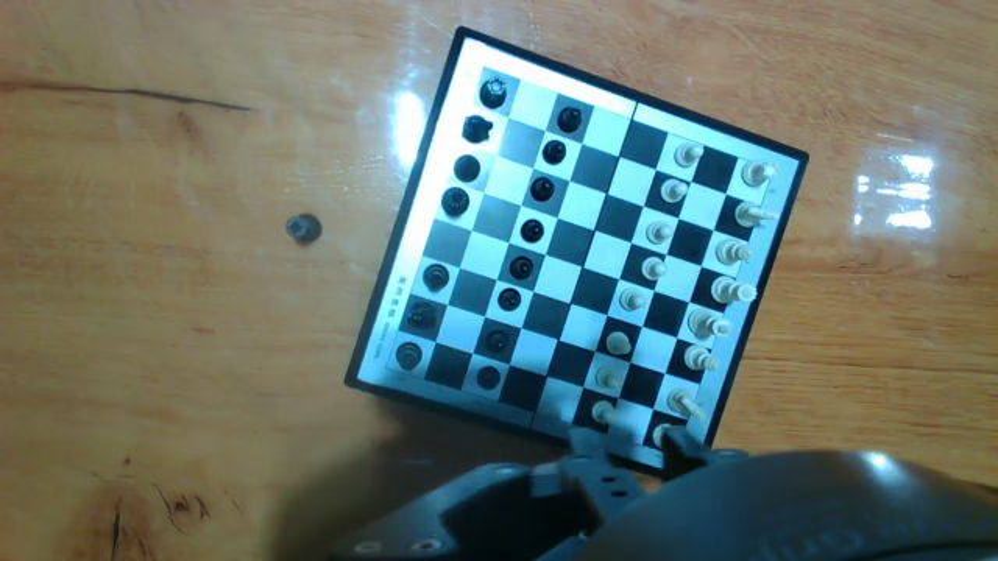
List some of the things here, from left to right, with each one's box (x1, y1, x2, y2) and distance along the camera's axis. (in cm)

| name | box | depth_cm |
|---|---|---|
| chessboard | [346, 28, 808, 468] | 40.9 |
| black chess piece | [396, 341, 423, 371] | 40.3 |
| black chess piece | [423, 263, 449, 293] | 39.9 |
| black chess piece | [441, 187, 469, 217] | 39.8 |
| black chess piece | [463, 115, 493, 143] | 39.7 |
| black chess piece | [480, 78, 507, 109] | 39.5 |
| black chess piece | [497, 288, 521, 312] | 40.5 |
| black chess piece | [521, 220, 544, 243] | 40.2 |
| black chess piece | [530, 176, 555, 203] | 40.0 |
| black chess piece | [543, 140, 566, 165] | 39.7 |
| black chess piece | [557, 108, 582, 132] | 39.7 |
| white chess piece | [660, 179, 689, 203] | 40.2 |
| white chess piece | [667, 388, 706, 421] | 40.9 |
| white chess piece | [675, 142, 703, 168] | 40.7 |
| white chess piece | [685, 346, 720, 371] | 41.4 |
| white chess piece | [689, 310, 733, 338] | 40.9 |
| white chess piece | [711, 276, 758, 304] | 40.8 |
| white chess piece | [716, 240, 752, 265] | 41.0 |
| white chess piece | [734, 203, 780, 228] | 40.6 |
| white chess piece | [742, 162, 777, 187] | 41.4 |

